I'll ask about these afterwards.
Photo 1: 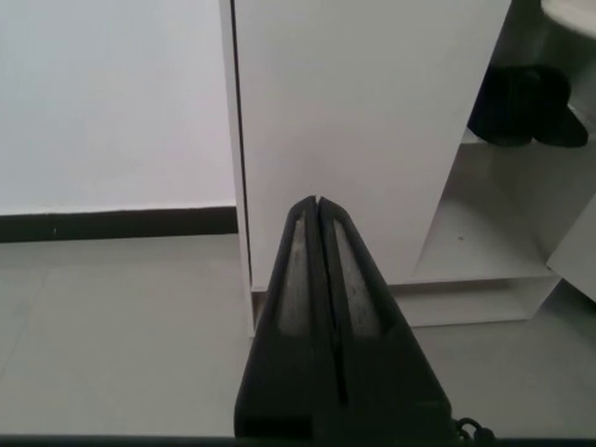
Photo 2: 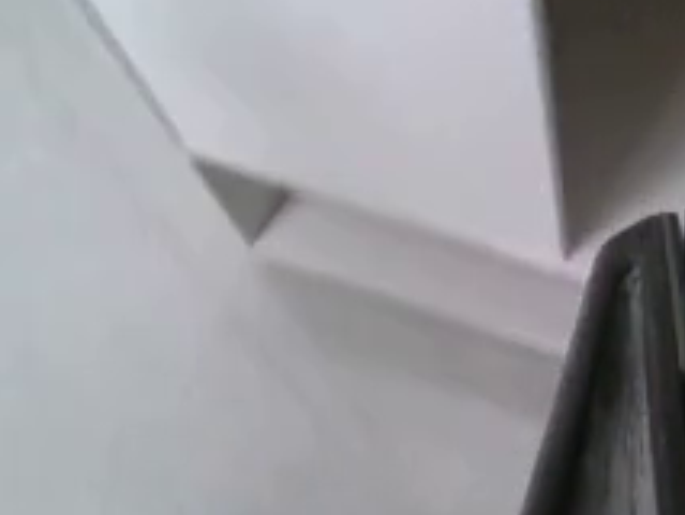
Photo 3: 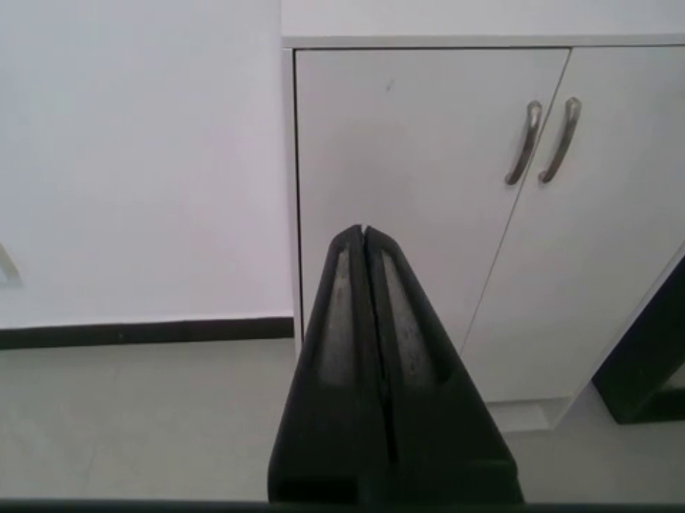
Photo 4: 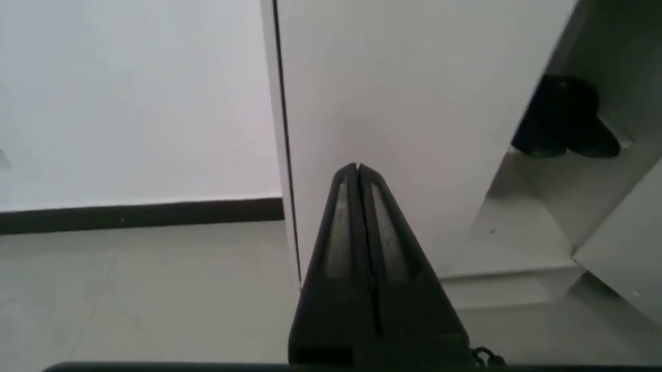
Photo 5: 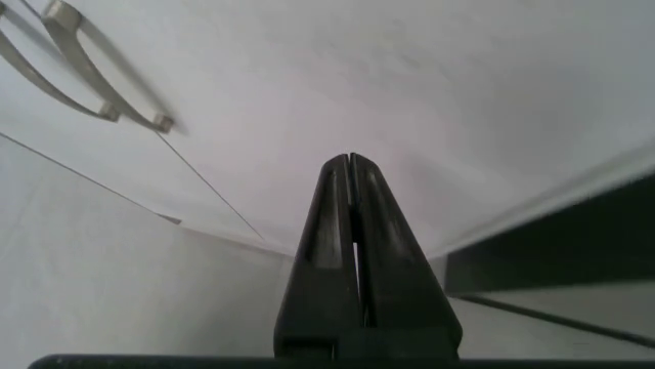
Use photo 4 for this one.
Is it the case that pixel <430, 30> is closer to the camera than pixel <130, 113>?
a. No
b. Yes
b
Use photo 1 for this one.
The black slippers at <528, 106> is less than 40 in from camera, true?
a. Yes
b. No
a
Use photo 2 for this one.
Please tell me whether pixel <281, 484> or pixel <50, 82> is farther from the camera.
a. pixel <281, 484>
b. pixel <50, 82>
b
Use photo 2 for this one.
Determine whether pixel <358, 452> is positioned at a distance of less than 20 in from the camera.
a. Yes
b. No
b
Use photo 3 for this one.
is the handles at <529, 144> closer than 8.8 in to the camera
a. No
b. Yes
a
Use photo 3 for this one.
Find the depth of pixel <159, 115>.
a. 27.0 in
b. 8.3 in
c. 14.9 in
a
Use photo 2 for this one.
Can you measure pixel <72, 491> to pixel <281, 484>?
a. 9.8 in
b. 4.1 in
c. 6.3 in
c
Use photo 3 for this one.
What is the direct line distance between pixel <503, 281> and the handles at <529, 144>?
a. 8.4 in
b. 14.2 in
a
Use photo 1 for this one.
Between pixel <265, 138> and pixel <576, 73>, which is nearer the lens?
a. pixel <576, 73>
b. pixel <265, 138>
b
